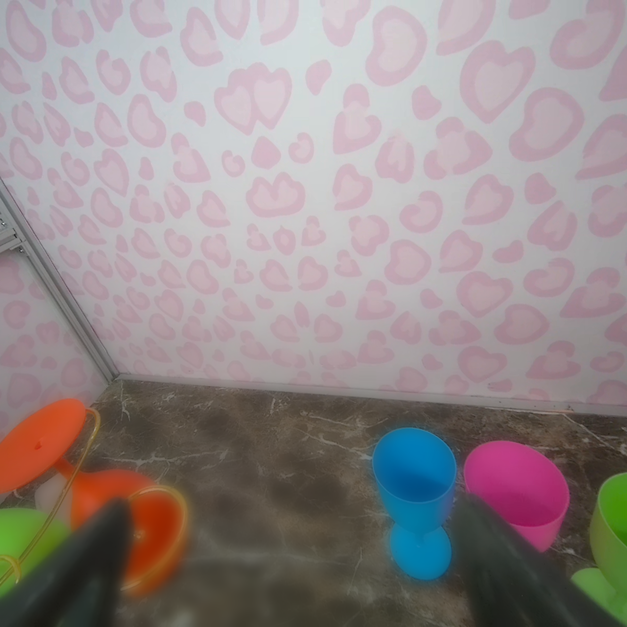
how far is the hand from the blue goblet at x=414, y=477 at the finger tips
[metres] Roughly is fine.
about 0.37 m
